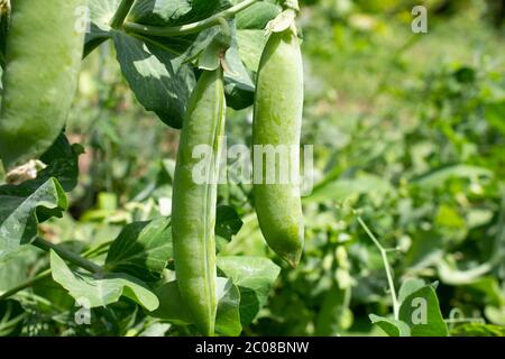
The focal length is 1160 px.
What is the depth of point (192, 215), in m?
0.373
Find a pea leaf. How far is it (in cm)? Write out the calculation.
Location: (101, 286)
Edges: (52, 273), (158, 302)
Size in pixels = √((158 − 52)² + (302 − 273)²) = 110 px
Actual size ≈ 3.7 cm
Distance = focal length × actual size ÷ size in pixels = 1160 × 3.7 ÷ 110 = 39.0 cm
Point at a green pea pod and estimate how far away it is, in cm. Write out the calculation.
Location: (199, 199)
Edges: (199, 329), (205, 71)
Size in pixels = √((205 − 199)² + (329 − 71)²) = 258 px
Actual size ≈ 8.3 cm
Distance = focal length × actual size ÷ size in pixels = 1160 × 8.3 ÷ 258 = 37.3 cm
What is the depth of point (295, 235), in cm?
38.0
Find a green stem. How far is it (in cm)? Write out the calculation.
Location: (385, 265)
Edges: (358, 215), (398, 318)
Size in pixels = √((398 − 358)² + (318 − 215)²) = 110 px
Actual size ≈ 4.6 cm
Distance = focal length × actual size ÷ size in pixels = 1160 × 4.6 ÷ 110 = 48.5 cm
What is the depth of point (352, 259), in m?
0.601
